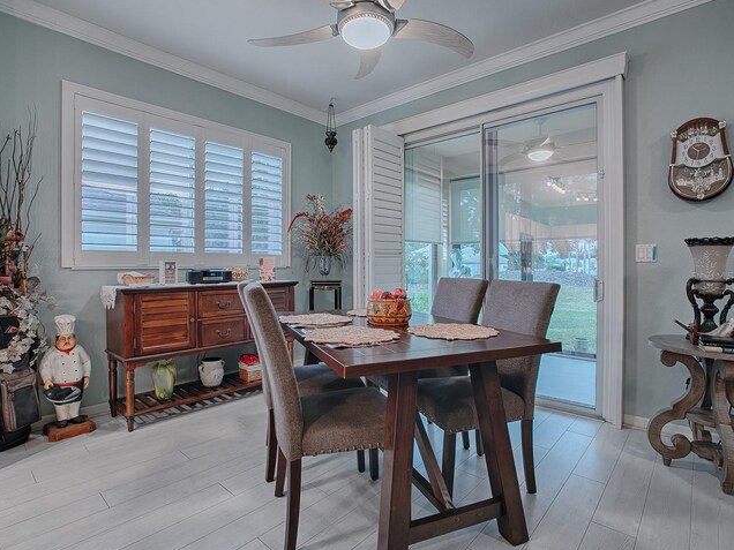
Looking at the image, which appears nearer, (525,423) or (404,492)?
(404,492)

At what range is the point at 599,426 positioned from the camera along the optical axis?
2714mm

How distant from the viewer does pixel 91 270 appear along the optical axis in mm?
2851

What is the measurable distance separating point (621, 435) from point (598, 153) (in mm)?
1944

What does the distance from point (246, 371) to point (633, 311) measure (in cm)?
301

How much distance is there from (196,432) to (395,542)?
1771 millimetres

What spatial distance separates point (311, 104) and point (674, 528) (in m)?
4.30

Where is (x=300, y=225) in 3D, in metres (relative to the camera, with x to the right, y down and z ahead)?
(-0.72, -0.54, 4.23)

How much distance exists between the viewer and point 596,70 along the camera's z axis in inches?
107

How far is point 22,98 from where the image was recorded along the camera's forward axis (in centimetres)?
257

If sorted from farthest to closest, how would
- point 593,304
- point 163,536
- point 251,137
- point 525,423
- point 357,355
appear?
point 251,137, point 593,304, point 525,423, point 163,536, point 357,355

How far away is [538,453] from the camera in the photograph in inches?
91.9

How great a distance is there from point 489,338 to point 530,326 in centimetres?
38

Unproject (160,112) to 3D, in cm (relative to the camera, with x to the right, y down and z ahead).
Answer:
(-168, -133, 318)

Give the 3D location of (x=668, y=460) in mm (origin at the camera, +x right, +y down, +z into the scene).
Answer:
(1667, 1026, 2164)

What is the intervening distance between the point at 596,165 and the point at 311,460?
2818 mm

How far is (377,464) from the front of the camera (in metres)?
2.07

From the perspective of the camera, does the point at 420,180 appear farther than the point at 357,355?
Yes

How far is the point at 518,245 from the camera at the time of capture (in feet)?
10.7

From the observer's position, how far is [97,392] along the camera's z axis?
9.56 ft

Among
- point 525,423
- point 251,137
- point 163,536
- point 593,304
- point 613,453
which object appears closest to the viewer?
point 163,536

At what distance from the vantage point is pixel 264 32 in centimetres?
290

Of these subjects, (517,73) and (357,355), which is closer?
(357,355)
